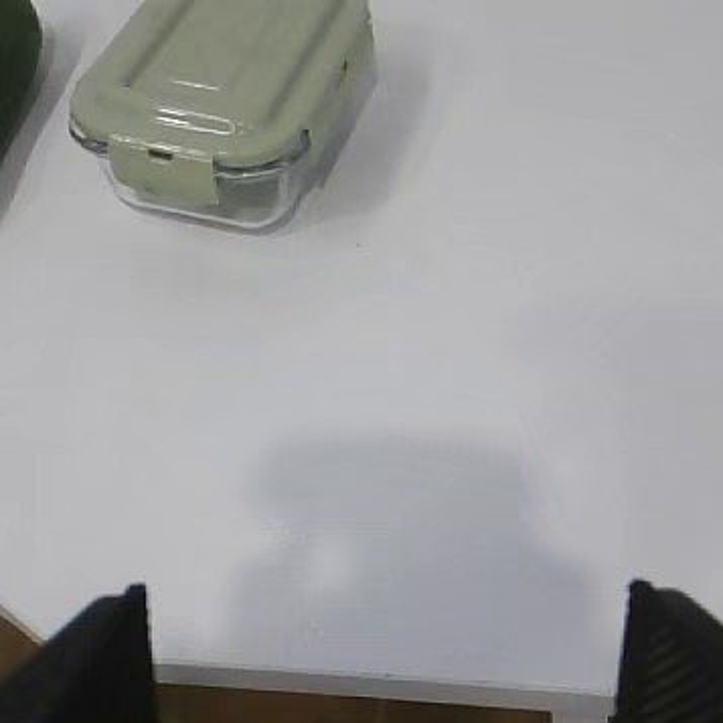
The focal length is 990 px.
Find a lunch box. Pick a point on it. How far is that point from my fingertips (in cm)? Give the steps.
Where the fingertips would meet: at (383, 657), depth: about 12.1 cm
Lunch box: at (223, 104), depth: about 40.4 cm
Forward = object depth - fingertip depth = 40.4 - 12.1 = 28.3 cm
Right of the fingertips: about -6.8 cm
Down from the fingertips: about -16.5 cm
Distance = sqrt(forward^2 + right^2 + down^2) = sqrt(28.3^2 + (-6.8)^2 + (-16.5)^2) = 33.5 cm
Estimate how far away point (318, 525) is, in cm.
35.4
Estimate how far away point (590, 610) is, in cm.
33.4
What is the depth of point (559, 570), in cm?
34.3
